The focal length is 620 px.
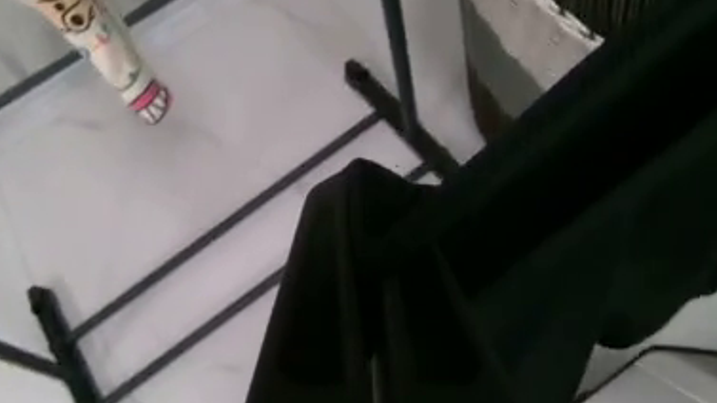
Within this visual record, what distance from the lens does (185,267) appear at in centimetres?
105.2

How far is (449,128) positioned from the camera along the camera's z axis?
3.592 ft

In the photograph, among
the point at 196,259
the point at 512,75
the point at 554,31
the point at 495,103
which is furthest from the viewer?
the point at 196,259

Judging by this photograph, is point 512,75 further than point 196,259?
No

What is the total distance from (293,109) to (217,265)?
1.085 ft

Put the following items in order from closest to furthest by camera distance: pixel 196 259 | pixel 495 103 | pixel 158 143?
1. pixel 495 103
2. pixel 196 259
3. pixel 158 143

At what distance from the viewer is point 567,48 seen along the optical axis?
0.65 metres

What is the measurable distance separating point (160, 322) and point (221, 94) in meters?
0.47

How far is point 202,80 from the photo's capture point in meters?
1.23

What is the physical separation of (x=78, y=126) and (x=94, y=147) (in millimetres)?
72

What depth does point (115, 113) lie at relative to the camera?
4.029 ft

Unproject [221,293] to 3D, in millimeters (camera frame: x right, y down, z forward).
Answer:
(-233, 156, 1022)

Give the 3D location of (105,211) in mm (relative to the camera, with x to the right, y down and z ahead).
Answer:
(-481, 20, 1127)

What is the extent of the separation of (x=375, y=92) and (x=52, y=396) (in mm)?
767

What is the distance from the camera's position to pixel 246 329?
3.244 feet

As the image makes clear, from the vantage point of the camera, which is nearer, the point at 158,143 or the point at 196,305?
the point at 196,305

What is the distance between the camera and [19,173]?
1.20 metres

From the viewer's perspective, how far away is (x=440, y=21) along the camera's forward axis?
3.942 feet

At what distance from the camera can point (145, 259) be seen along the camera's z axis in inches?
42.16

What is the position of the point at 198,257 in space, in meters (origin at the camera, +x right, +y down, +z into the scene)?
(-0.281, 0.098, 1.056)

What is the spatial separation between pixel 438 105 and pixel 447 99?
0.02 metres

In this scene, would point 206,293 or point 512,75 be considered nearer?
point 512,75
